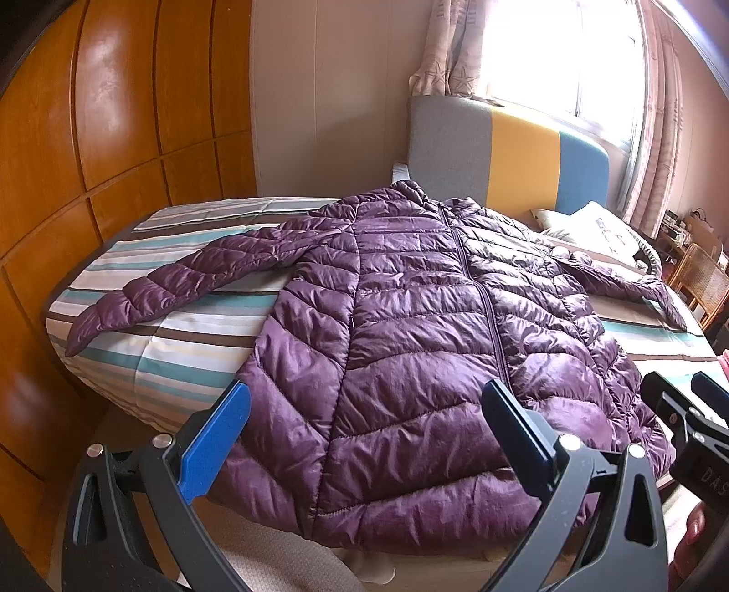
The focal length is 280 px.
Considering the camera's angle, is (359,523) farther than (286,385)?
No

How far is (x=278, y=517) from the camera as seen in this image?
0.148 m

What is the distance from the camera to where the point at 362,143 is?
137.2 cm

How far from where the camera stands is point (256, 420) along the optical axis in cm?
18.8

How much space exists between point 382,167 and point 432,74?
2.011 ft

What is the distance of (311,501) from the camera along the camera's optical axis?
153 mm

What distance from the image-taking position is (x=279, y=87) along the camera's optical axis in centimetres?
120.4

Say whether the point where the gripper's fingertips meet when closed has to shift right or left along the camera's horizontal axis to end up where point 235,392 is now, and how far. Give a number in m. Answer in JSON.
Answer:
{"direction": "left", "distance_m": 0.050}

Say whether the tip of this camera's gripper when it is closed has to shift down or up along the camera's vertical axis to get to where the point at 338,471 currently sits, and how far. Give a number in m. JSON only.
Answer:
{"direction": "down", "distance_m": 0.080}

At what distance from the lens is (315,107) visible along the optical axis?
1274 mm

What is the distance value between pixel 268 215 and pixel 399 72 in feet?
3.942

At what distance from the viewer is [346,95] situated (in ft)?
3.973

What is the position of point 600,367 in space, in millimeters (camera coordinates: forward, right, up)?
(219, 261, -71)

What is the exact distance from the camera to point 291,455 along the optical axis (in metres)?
0.173

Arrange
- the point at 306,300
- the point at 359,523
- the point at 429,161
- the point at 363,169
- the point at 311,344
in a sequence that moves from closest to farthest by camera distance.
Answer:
the point at 359,523, the point at 311,344, the point at 306,300, the point at 429,161, the point at 363,169

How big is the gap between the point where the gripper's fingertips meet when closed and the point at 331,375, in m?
0.101

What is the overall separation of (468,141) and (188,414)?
1.300m

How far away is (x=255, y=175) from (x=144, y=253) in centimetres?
129.6

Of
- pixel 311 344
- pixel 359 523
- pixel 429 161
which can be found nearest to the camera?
pixel 359 523

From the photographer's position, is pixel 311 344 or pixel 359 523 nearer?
pixel 359 523

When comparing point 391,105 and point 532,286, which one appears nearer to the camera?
point 532,286

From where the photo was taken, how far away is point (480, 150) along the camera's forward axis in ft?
3.337

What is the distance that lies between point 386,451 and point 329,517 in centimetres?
6.3

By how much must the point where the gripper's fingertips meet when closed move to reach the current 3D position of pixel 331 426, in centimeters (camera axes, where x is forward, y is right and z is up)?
(6.3, -2.4, -5.7)

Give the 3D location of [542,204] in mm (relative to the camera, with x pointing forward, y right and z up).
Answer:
(1067, 845, 470)

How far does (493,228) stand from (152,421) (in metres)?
0.616

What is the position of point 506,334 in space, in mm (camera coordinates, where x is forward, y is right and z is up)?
(258, 145, -31)
